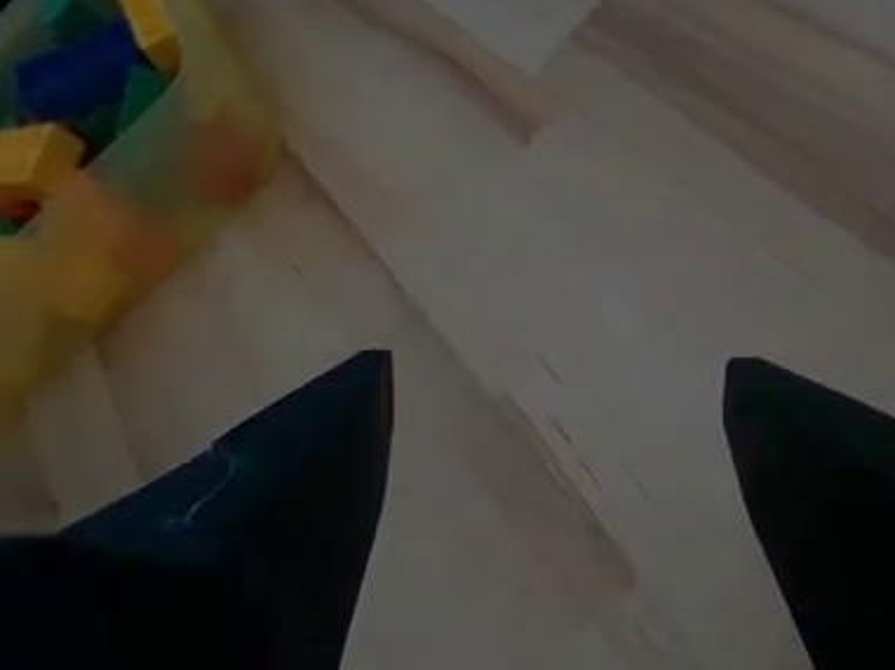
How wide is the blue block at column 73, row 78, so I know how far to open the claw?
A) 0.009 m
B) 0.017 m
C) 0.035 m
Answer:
C
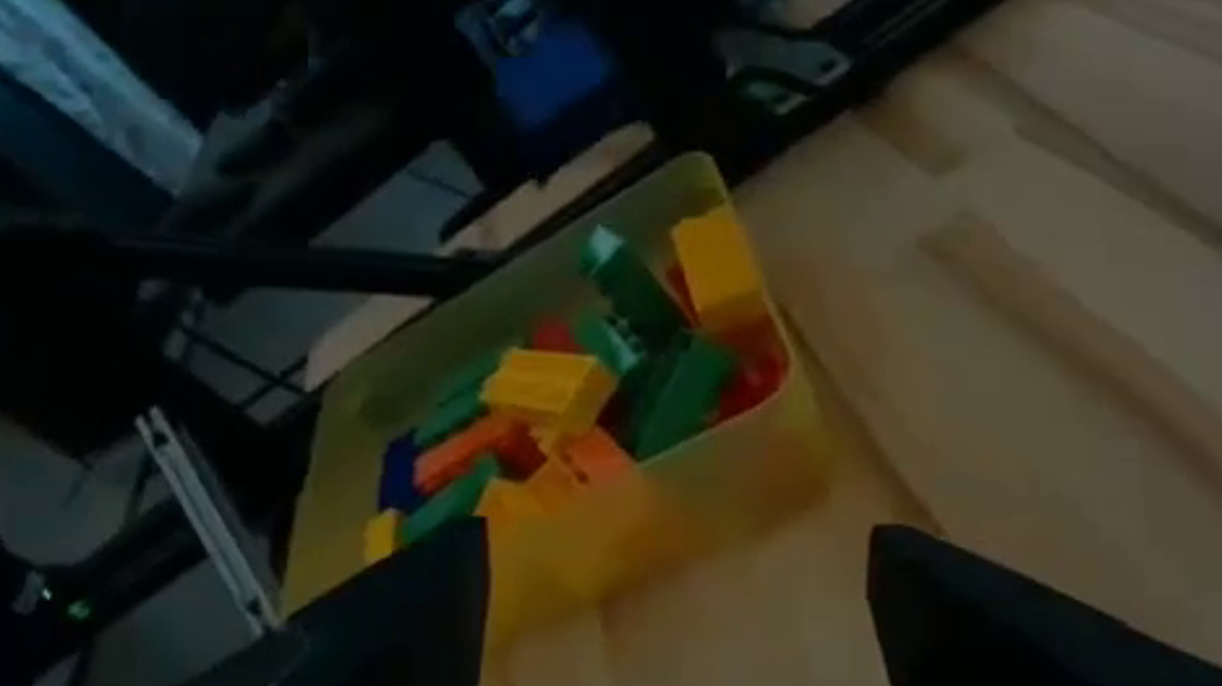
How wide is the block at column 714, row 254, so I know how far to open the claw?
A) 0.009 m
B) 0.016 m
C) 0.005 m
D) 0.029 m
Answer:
D
